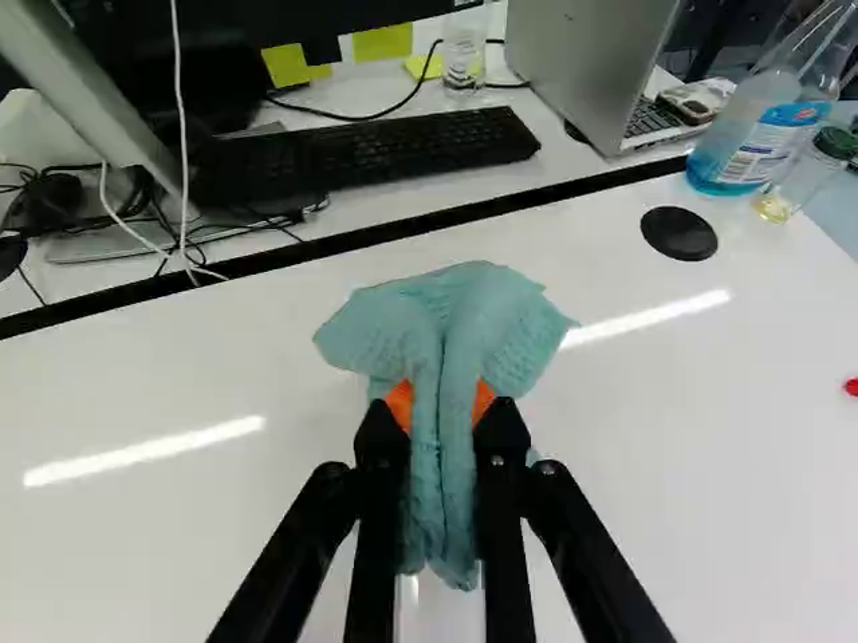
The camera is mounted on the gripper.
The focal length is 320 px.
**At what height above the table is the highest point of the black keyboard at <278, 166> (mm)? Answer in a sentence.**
Its top is 38 millimeters up.

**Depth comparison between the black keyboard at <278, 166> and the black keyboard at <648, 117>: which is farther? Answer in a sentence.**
My answer is the black keyboard at <648, 117>.

